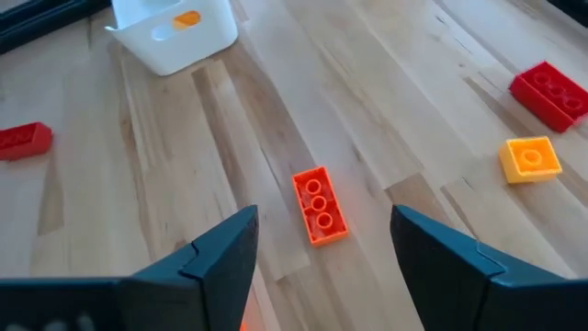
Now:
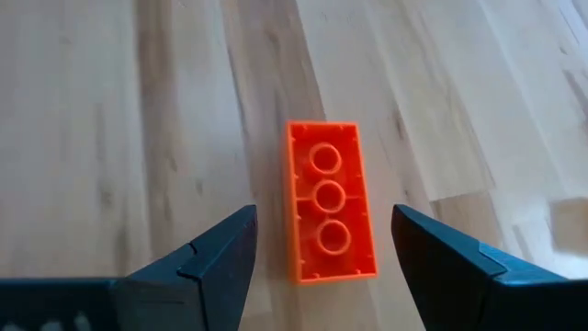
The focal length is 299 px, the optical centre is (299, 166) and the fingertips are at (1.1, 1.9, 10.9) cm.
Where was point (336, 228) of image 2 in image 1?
[325, 216]
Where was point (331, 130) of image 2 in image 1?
[313, 172]
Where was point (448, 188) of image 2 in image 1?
[393, 179]
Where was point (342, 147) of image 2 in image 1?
[320, 179]
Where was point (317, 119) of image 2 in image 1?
[307, 169]
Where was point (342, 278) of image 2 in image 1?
[331, 236]
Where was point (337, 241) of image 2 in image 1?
[326, 221]
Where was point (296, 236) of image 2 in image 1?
[306, 226]
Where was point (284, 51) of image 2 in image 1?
[288, 139]
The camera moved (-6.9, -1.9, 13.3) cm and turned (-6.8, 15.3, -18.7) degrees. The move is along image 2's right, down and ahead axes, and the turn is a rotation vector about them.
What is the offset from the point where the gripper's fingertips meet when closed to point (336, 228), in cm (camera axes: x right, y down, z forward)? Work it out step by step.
Match in image 1: (325, 216)
Lens distortion: small
Without the rotation = (325, 216) rotated by (6.8, -15.3, 18.7) degrees = (234, 174)
Disparity in x = 234 - 336 = -102 px
Pixels from centre = 234 - 299 = -65 px
Depth = (focal length · move right - pixels from centre · move ahead) / disparity = (299 · (-6.9) - (-65) · 13.3) / (-102) = (-2063.1 - (-864.5)) / (-102) = -1198.6 / (-102) = 11.8 cm
Right of the camera = (x - centre x) · depth / focal length = (336 - 299) · 11.8 / 299 = 1.5 cm
Down from the camera = (y - centre y) · depth / focal length = (228 - 166) · 11.8 / 299 = 2.4 cm
From the fingertips = (right, down, depth) - fingertips = (1.5, 2.4, 11.8) - (1.1, 1.9, 10.9) = (0.4, 0.5, 0.9) cm
Would closing now pinch that exact spot? maybe
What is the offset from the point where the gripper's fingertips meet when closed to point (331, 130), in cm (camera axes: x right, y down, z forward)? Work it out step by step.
Match in image 1: (313, 172)
Lens distortion: small
Without the rotation = (313, 172) rotated by (6.8, -15.3, 18.7) degrees = (236, 128)
Disparity in x = 236 - 331 = -95 px
Pixels from centre = 236 - 299 = -63 px
Depth = (focal length · move right - pixels from centre · move ahead) / disparity = (299 · (-6.9) - (-63) · 13.3) / (-95) = (-2063.1 - (-837.9)) / (-95) = -1225.2 / (-95) = 12.9 cm
Right of the camera = (x - centre x) · depth / focal length = (331 - 299) · 12.9 / 299 = 1.4 cm
Down from the camera = (y - centre y) · depth / focal length = (130 - 166) · 12.9 / 299 = -1.6 cm
From the fingertips = (right, down, depth) - fingertips = (1.4, -1.6, 12.9) - (1.1, 1.9, 10.9) = (0.3, -3.5, 2.0) cm
Would closing now pinch that exact spot? no
